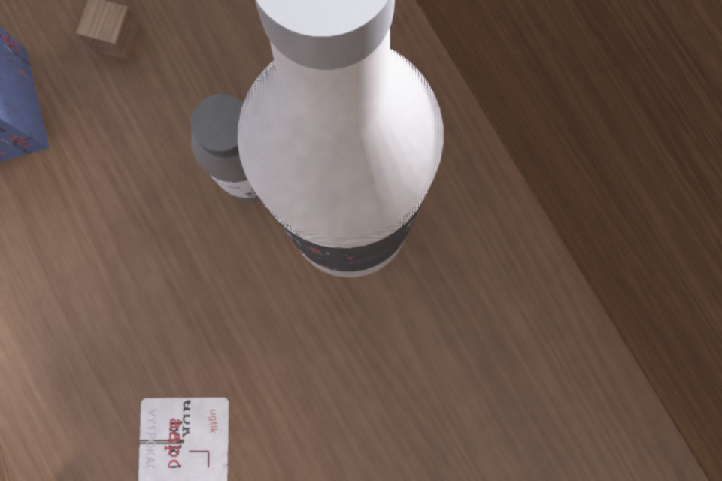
[INFO] viewer distance to the bottle at (339, 133): 193 mm
[INFO] viewer distance to the spot at pixel (359, 25): 132 mm
[INFO] viewer distance to the spot at pixel (35, 95): 440 mm
[INFO] viewer distance to the spot at pixel (110, 52): 443 mm
[INFO] viewer distance to the spot at pixel (381, 290): 426 mm
[INFO] viewer distance to the spot at pixel (362, 104): 177 mm
[INFO] camera-to-spot at pixel (359, 125) distance: 191 mm
